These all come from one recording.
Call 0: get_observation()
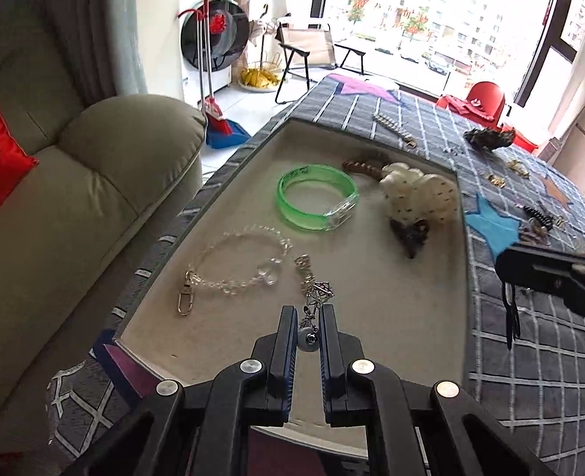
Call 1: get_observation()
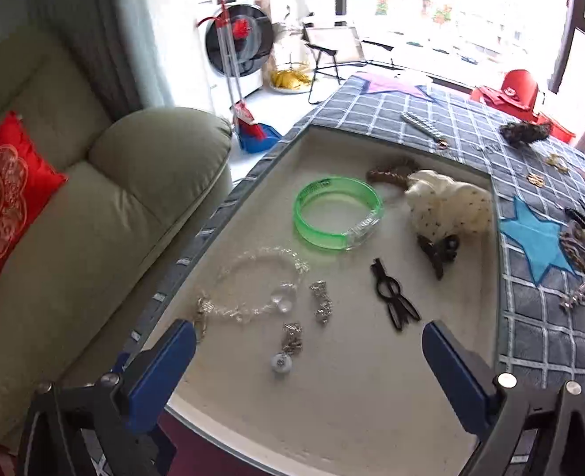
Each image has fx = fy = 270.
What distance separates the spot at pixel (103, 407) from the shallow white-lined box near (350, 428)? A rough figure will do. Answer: 14 cm
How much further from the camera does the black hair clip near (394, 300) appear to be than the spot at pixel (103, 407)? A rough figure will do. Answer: 13 cm
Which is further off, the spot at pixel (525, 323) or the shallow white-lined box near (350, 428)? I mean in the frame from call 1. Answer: the spot at pixel (525, 323)
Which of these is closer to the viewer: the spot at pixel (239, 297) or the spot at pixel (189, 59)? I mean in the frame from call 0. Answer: the spot at pixel (239, 297)
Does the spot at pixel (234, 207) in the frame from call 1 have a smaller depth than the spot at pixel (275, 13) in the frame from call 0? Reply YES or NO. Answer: YES
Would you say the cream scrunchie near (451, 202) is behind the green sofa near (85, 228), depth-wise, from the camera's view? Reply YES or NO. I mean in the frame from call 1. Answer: NO
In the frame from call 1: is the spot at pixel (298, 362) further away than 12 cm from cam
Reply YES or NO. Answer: YES
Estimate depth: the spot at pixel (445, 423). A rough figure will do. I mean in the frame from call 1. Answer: 12 cm
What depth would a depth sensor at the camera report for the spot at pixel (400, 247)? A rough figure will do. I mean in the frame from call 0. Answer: 23 cm
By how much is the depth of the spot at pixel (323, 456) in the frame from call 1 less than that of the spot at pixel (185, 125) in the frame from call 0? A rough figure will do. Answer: 34 cm
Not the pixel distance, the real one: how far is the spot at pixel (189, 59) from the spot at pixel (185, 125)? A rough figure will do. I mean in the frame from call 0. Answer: 121 cm
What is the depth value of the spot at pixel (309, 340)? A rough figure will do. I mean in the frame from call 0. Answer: 12 cm
